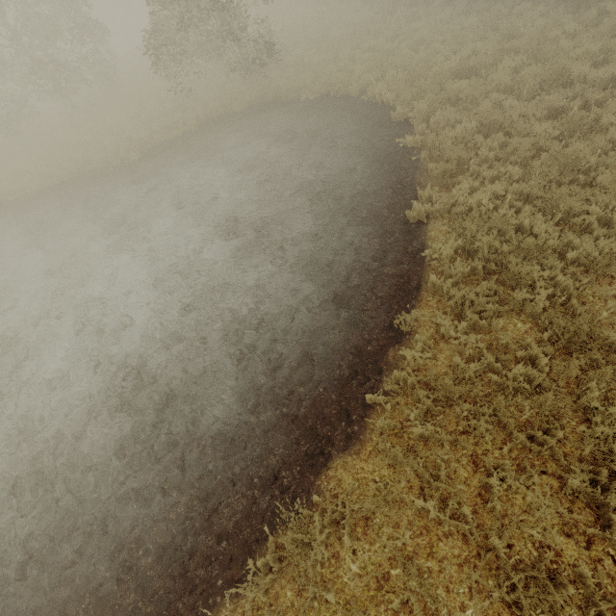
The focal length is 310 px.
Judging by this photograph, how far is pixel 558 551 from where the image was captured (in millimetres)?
3412

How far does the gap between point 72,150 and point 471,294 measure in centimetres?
2050

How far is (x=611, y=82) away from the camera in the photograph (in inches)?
306

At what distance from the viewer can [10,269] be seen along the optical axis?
442 inches

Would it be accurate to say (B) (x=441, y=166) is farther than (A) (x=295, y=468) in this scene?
Yes

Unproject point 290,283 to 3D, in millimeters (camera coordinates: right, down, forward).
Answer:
(-406, -559, 7020)

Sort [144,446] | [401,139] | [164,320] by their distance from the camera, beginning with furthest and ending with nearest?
1. [401,139]
2. [164,320]
3. [144,446]

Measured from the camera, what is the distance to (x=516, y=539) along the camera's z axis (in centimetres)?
356

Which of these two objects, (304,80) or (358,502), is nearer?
(358,502)

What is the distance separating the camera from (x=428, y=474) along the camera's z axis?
4.14 m

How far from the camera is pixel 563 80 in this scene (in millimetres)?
7961

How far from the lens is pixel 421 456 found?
3.97 meters

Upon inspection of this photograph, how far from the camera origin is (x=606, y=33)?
28.6 ft

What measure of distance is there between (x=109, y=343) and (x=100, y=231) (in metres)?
5.69

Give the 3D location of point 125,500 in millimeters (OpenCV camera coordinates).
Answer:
(-3021, 3181, 5102)

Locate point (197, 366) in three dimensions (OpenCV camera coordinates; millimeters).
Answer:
(-2274, 1202, 6355)

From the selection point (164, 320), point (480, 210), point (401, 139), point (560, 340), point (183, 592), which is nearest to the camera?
point (183, 592)

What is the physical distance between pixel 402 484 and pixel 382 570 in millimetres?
974

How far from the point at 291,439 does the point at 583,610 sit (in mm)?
3689

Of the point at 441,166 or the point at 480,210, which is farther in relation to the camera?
the point at 441,166

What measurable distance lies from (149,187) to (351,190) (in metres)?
8.44

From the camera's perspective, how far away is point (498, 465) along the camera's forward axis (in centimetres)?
400

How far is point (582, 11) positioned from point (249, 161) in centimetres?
1132
